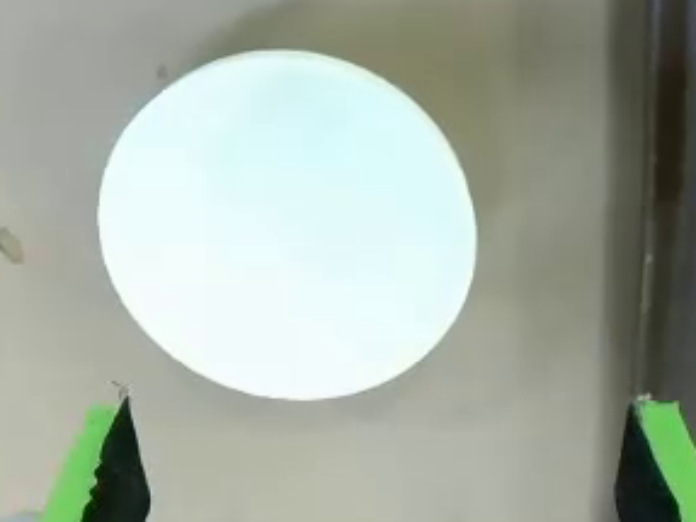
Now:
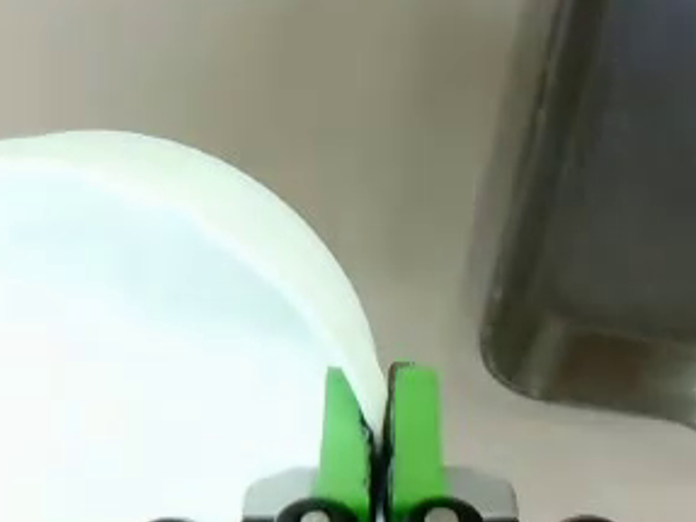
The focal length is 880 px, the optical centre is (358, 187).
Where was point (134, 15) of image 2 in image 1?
[290, 487]
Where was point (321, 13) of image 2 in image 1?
[439, 469]
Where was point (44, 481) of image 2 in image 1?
out of view
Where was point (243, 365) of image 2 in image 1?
out of view
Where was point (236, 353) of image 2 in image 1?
out of view
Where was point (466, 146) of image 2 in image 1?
out of view
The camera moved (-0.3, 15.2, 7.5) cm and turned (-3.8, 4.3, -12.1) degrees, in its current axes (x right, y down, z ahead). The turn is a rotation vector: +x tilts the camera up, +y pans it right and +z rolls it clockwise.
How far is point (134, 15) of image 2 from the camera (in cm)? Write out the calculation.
Match in image 1: (290, 487)
Lens distortion: too large to triangulate
Depth ≈ 29.1 cm
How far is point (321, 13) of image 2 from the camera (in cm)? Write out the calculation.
Match in image 1: (439, 469)
Lens distortion: too large to triangulate
Depth ≈ 28.4 cm
